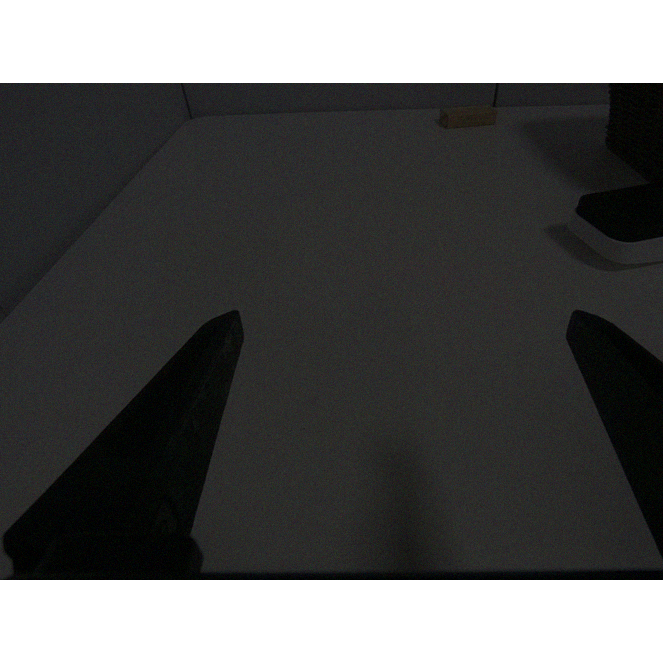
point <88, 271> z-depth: 14 in
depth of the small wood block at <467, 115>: 20 in
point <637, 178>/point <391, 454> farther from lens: Point <637, 178>
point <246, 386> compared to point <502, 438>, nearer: Point <502, 438>
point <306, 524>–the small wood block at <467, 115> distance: 19 in
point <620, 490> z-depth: 8 in
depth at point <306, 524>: 8 in
